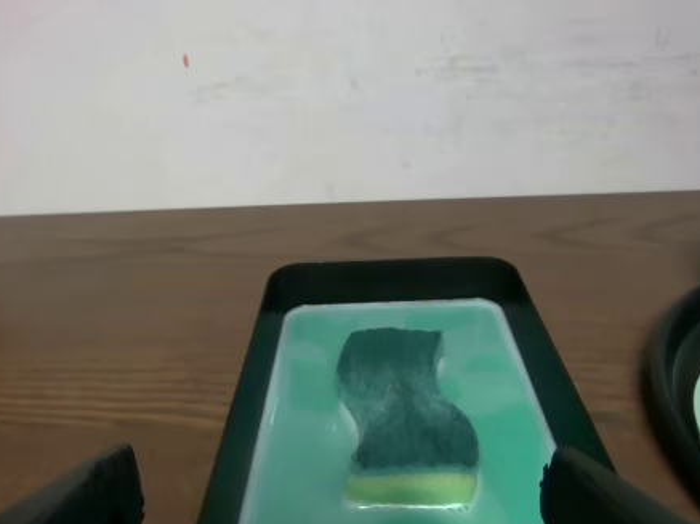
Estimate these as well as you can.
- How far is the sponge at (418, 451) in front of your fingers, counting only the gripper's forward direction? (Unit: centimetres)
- Around 15.3 centimetres forward.
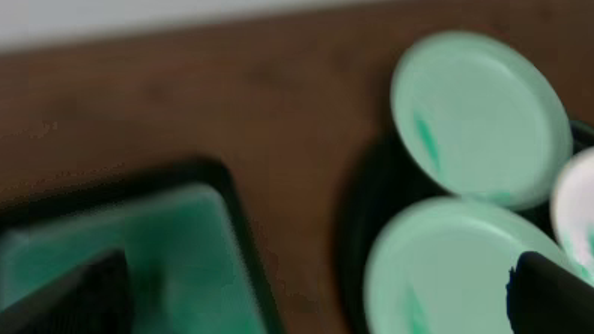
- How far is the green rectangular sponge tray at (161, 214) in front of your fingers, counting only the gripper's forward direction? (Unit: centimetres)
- Around 24.0 centimetres forward.
